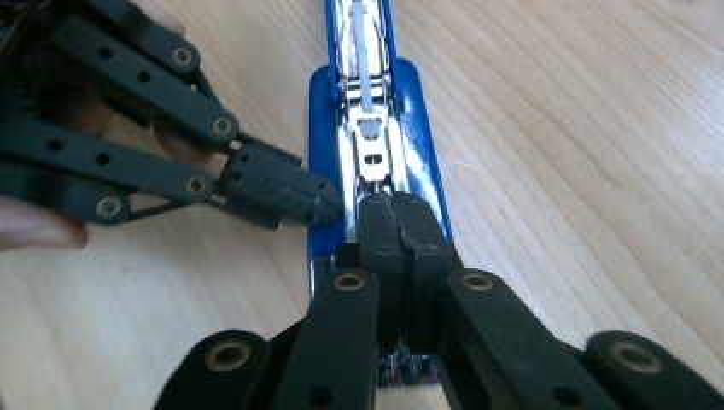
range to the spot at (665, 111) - 16.3 cm
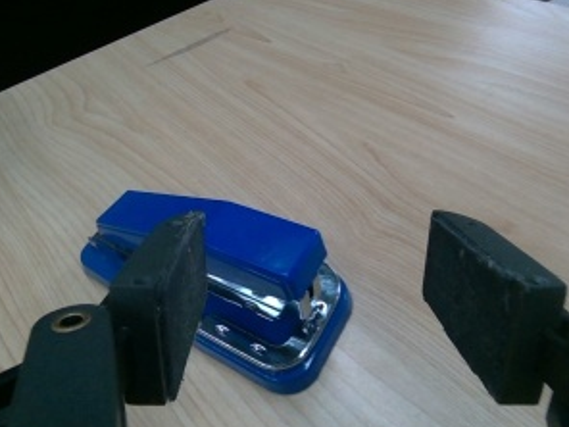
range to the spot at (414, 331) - 17.7 cm
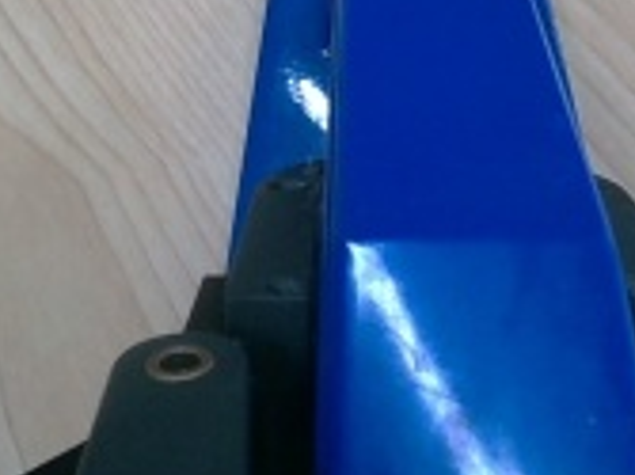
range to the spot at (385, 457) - 6.6 cm
